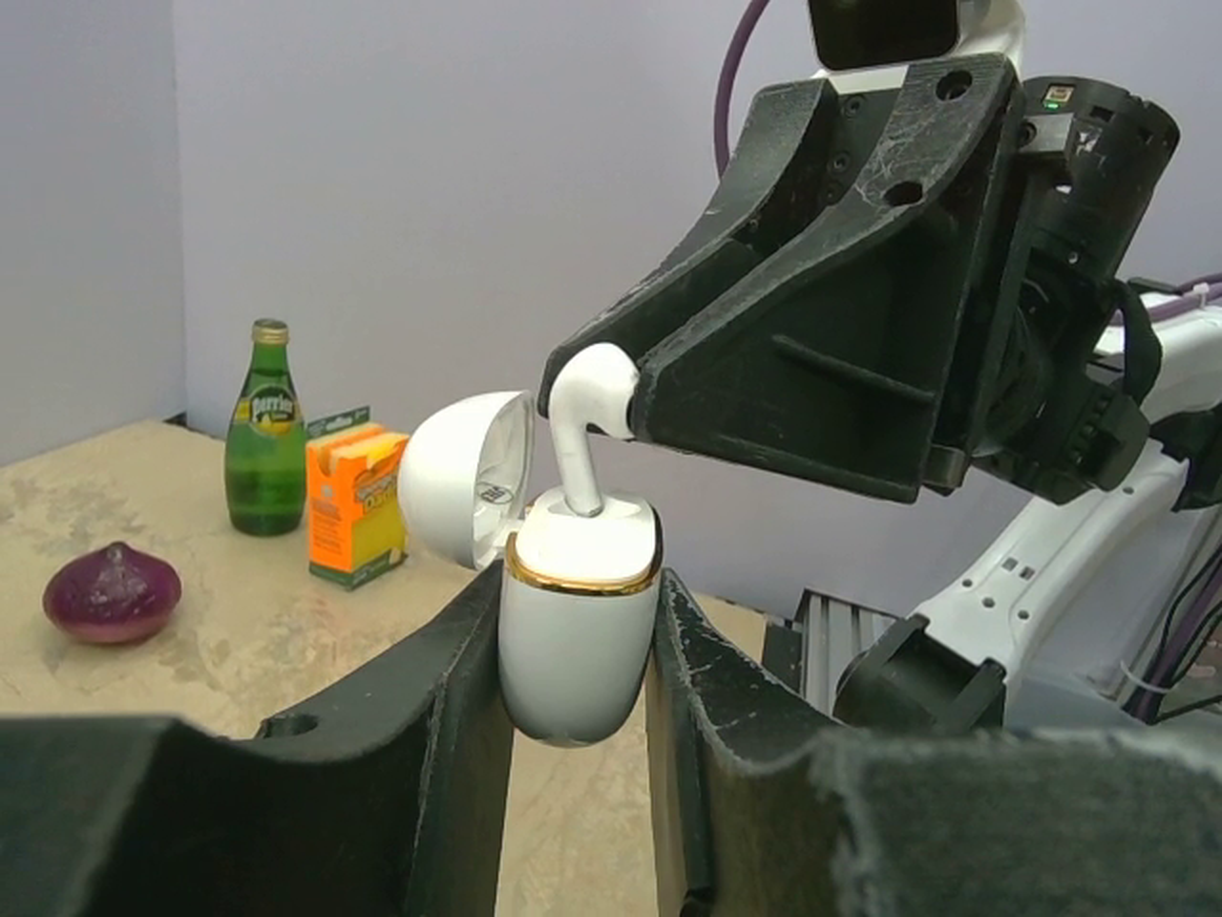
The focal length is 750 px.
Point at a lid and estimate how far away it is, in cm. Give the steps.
Pixel: (464, 469)
Edge pixels: (465, 400), (465, 566)
Apparent size = 566 - 400 = 166 px
True size ~ 2.9 cm
Depth = focal length * true size / apparent size = 750 * 2.9 / 166 = 13.1 cm
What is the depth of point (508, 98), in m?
0.654
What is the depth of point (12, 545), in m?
0.573
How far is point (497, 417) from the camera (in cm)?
12.9
